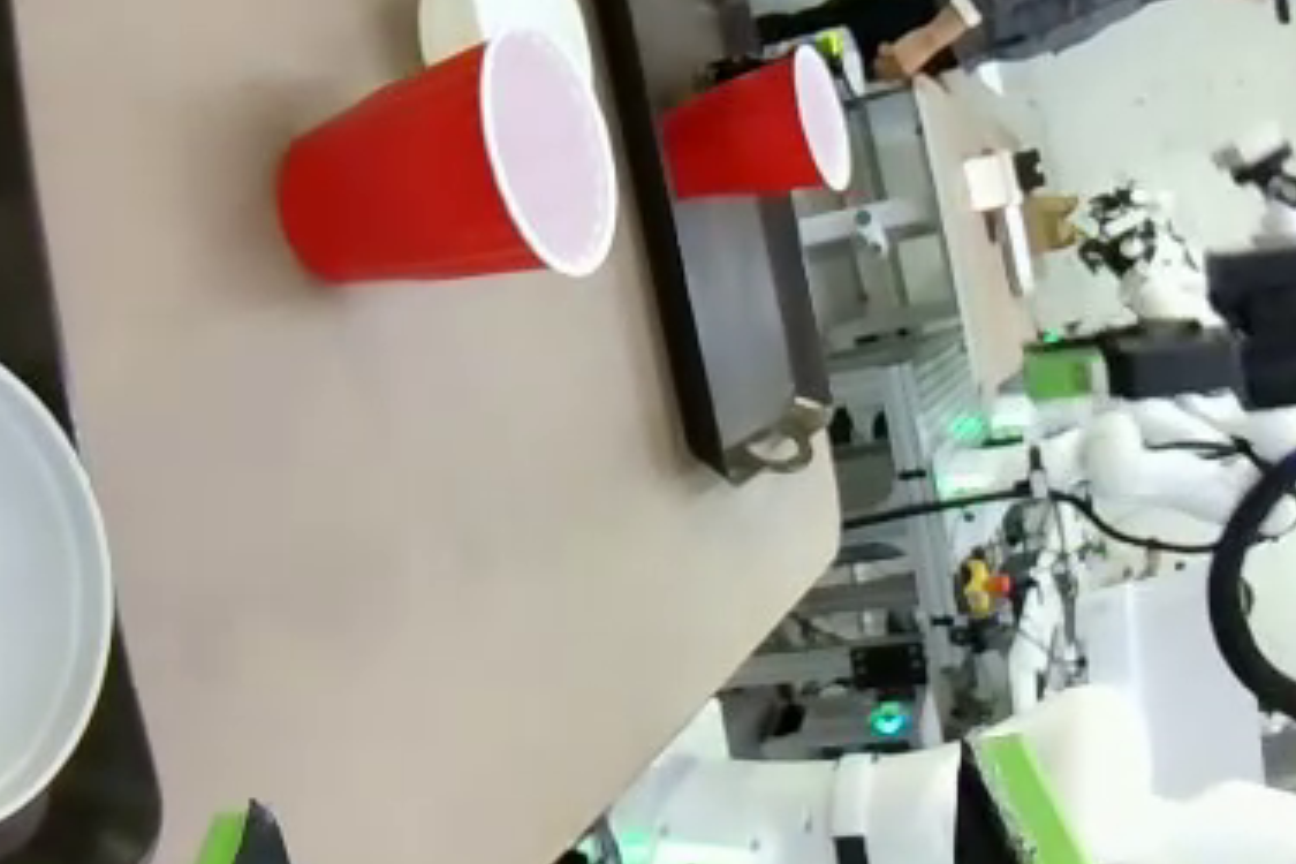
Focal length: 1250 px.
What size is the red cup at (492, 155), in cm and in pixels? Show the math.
True size ≈ 12.7 cm
Edges: (283, 161), (608, 152)
Size in the image = √((608 - 283)² + (161 - 152)²) = 325 px
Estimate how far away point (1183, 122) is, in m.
3.836
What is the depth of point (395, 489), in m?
0.529
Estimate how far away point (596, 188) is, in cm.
48.4
